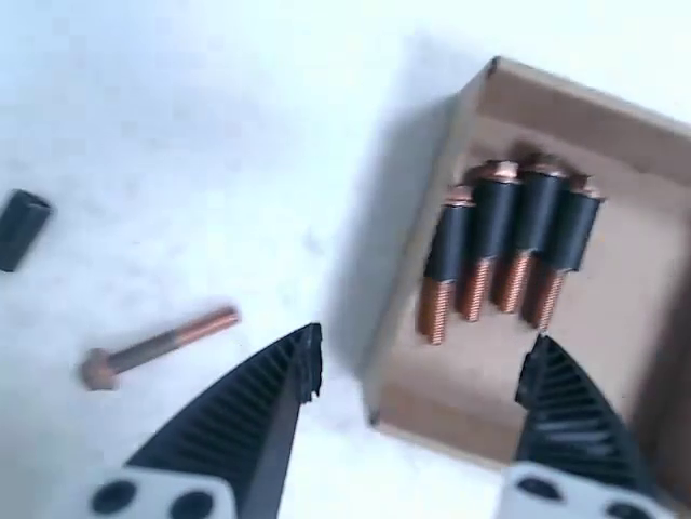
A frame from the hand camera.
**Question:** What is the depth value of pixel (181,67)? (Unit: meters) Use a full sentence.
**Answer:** The distance from the camera to pixel (181,67) is 0.213 metres.

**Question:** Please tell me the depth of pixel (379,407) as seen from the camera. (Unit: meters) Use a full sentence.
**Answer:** Pixel (379,407) is at a depth of 0.197 metres.

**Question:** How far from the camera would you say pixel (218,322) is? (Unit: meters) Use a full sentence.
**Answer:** The range from the camera to pixel (218,322) is 0.217 metres.

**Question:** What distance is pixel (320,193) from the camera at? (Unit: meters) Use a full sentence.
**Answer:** The distance between the camera and pixel (320,193) comes out to 0.219 metres.

